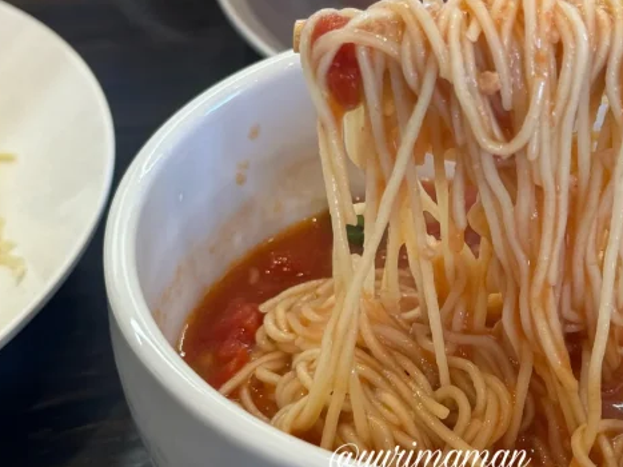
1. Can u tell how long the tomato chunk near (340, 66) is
around 0.7 inches
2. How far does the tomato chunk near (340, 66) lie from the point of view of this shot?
around 10.5 inches
